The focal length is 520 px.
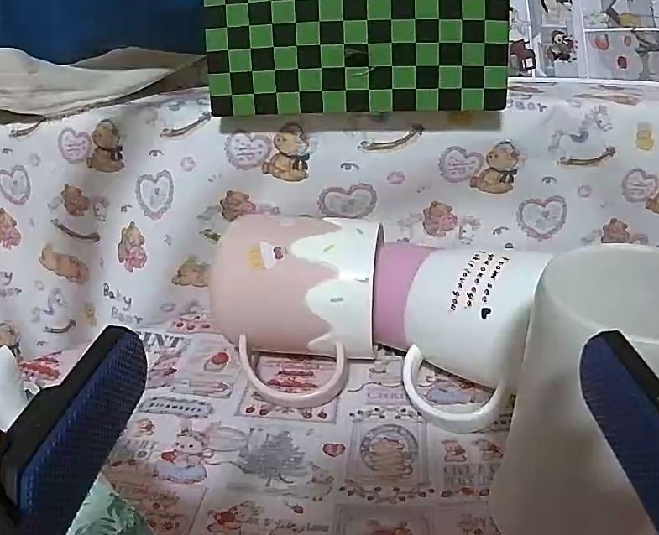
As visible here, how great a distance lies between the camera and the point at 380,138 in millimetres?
300

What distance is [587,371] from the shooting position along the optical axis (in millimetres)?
107

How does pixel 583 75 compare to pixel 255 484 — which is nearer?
pixel 255 484

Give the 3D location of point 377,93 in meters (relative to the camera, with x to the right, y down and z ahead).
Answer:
(0.026, -0.096, 0.274)

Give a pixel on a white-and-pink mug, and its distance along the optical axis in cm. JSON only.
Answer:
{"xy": [455, 303], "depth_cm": 25.2}

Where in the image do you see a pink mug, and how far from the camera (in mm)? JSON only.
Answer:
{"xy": [295, 286], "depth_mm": 270}

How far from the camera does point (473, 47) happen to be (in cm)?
25.7

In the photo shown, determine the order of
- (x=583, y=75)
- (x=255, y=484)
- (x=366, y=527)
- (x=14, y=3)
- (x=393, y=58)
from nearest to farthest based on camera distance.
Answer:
(x=366, y=527) → (x=255, y=484) → (x=393, y=58) → (x=14, y=3) → (x=583, y=75)

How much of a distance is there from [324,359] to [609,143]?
22.6 cm

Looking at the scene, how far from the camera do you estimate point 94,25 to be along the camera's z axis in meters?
0.312

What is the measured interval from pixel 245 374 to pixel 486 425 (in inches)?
5.02

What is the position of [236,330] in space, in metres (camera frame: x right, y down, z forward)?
(-0.052, 0.036, 0.285)

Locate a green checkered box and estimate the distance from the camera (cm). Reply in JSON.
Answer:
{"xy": [358, 1], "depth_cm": 24.9}

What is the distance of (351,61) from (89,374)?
0.228 metres

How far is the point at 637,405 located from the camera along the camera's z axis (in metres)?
0.080

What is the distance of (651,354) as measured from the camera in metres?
0.122

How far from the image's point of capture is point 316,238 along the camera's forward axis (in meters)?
0.278

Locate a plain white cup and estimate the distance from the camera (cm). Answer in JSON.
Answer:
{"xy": [565, 448], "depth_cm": 14.7}

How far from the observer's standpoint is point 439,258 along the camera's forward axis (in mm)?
275

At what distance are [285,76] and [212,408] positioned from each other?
18.8 cm

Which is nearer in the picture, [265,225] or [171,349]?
[265,225]
